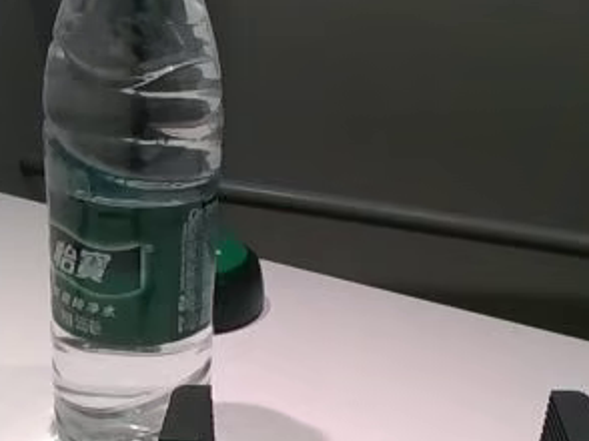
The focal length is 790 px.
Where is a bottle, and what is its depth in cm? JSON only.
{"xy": [133, 125], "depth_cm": 25.2}
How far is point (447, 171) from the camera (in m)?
0.930
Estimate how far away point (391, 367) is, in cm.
42.3
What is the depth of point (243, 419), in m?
0.367
